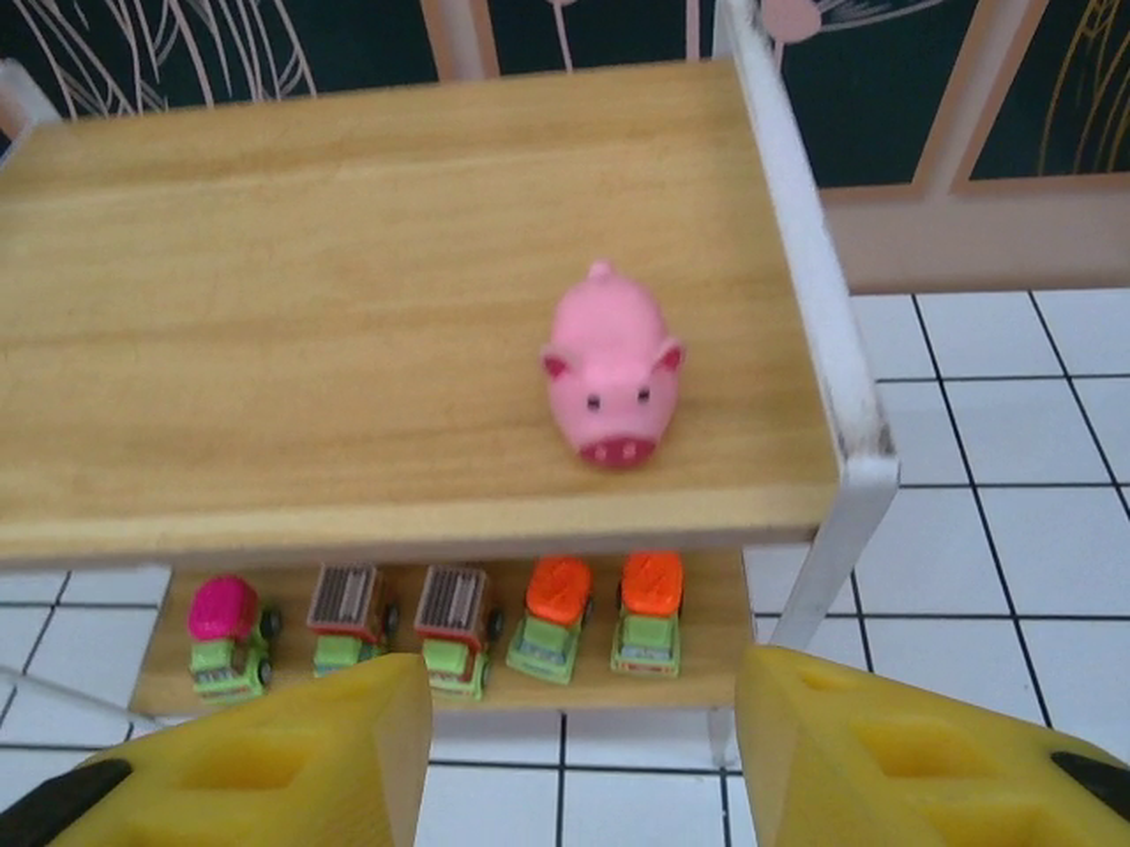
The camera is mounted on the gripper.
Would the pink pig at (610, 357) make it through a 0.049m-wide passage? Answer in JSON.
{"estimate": true}
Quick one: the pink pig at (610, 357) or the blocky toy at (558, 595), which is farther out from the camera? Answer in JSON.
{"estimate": "blocky toy"}
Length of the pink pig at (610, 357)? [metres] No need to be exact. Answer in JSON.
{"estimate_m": 0.04}
